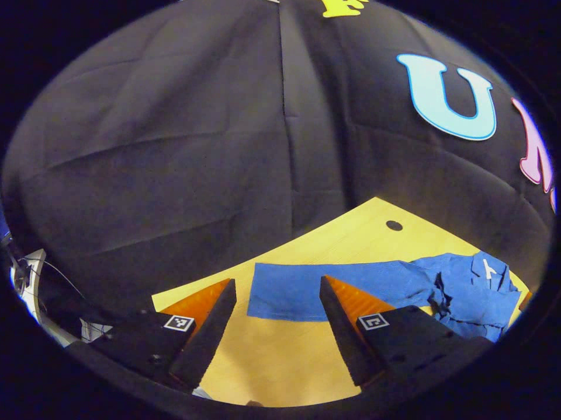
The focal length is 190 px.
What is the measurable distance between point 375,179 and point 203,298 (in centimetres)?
67.5

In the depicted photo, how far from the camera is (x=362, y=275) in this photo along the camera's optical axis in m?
0.309

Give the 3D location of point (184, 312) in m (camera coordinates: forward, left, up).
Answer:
(0.089, 0.060, -0.073)

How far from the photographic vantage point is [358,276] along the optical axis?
0.307 meters

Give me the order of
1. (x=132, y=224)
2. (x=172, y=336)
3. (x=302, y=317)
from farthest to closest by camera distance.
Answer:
1. (x=132, y=224)
2. (x=302, y=317)
3. (x=172, y=336)

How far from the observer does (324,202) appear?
803 mm

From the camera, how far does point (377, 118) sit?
1.603 ft

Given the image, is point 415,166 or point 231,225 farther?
point 231,225

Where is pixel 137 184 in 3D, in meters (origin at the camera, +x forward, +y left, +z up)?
(0.478, 0.470, 0.100)

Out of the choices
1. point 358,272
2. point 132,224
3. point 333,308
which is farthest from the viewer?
point 132,224

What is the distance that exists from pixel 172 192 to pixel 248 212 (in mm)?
290

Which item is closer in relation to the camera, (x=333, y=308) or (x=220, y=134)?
(x=333, y=308)

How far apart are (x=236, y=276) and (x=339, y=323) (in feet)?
0.840

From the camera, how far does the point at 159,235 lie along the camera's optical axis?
1.812ft

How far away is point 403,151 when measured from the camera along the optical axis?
474 mm

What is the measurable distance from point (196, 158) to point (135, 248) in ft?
1.417

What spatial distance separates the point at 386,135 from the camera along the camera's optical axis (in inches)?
19.55

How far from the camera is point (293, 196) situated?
76.9 centimetres

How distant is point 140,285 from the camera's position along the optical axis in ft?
1.780

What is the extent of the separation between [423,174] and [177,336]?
661mm

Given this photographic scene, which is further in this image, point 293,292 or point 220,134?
point 220,134

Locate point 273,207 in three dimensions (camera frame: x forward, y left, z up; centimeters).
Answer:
(74.1, 2.7, 0.9)

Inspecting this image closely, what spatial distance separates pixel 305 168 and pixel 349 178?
0.185 meters
